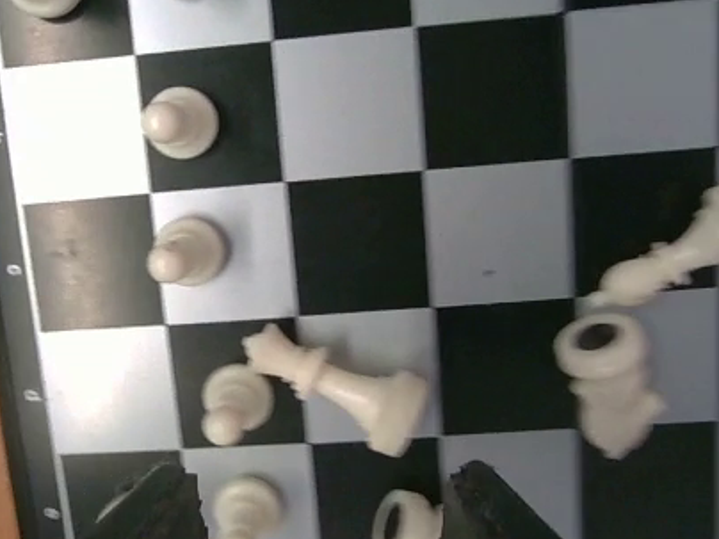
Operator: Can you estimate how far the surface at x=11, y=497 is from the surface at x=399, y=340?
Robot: Approximately 12.1 centimetres.
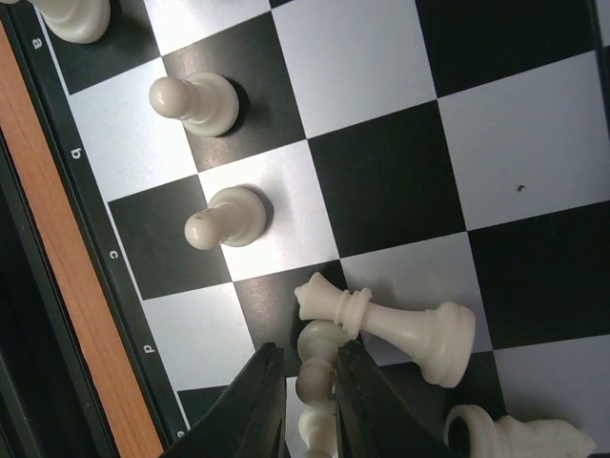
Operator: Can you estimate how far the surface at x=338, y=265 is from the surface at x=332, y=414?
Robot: Approximately 4.1 centimetres.
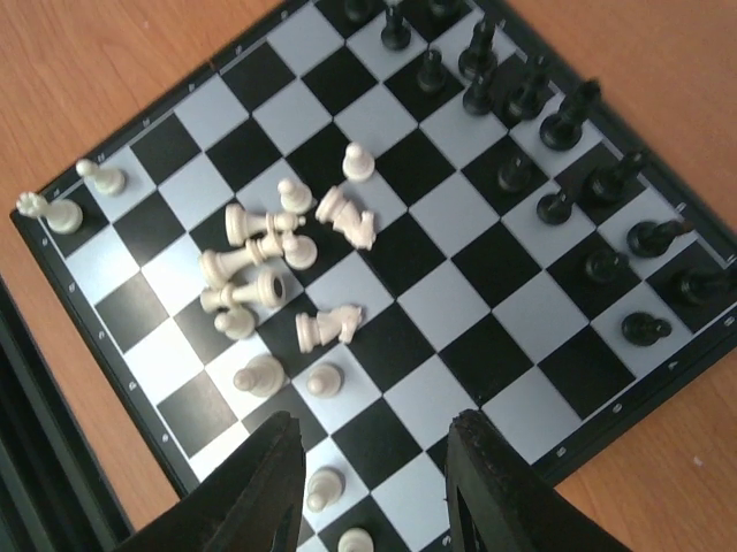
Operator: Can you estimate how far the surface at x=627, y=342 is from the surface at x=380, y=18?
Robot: Approximately 20.4 centimetres.
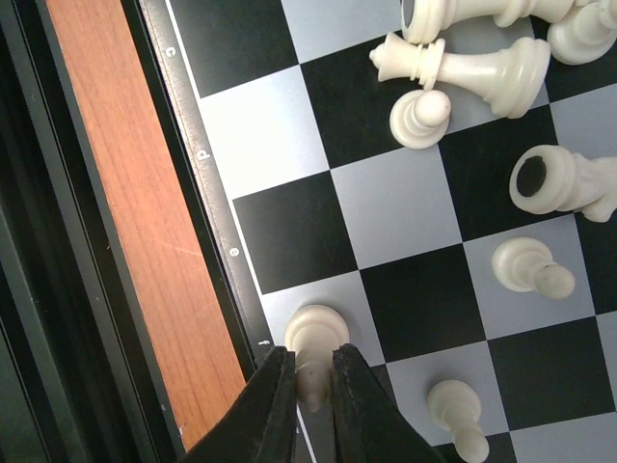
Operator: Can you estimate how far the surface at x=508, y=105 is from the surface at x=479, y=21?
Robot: Approximately 2.9 centimetres.
